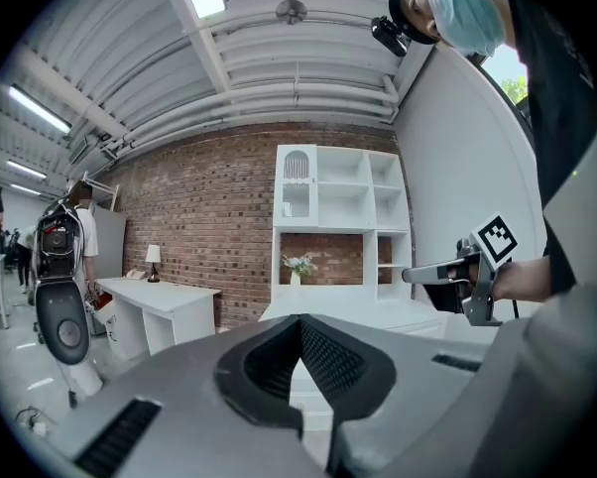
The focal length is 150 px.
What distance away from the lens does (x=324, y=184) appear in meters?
1.061

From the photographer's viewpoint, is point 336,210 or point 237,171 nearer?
point 336,210

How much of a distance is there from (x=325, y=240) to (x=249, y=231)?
69.2 cm

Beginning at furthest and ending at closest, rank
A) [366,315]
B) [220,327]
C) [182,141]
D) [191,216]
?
1. [182,141]
2. [191,216]
3. [220,327]
4. [366,315]

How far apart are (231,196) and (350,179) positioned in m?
1.148

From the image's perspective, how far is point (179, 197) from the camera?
138.6 centimetres

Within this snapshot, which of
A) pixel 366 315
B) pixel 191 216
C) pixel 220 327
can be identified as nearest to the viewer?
pixel 366 315

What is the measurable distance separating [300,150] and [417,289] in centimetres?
163.6

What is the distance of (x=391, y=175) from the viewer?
1179 millimetres

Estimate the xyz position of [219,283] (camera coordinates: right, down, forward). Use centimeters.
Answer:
(-73.6, 41.2, 126.9)

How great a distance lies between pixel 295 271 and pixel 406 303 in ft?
2.729

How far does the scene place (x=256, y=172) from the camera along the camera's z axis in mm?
1400

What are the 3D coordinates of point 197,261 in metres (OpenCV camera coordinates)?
(-0.988, 0.218, 1.296)

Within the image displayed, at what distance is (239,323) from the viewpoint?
1223mm

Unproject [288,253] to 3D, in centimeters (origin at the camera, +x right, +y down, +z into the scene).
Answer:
(-9.0, 12.5, 129.0)

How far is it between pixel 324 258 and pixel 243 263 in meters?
0.726

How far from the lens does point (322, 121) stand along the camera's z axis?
58.66 inches

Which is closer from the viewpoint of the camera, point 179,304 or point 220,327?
point 179,304

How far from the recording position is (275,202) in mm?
1010

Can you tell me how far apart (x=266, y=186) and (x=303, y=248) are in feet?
2.258

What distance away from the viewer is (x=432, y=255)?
107.6 cm

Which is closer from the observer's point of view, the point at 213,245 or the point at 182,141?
the point at 213,245

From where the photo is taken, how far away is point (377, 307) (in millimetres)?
837
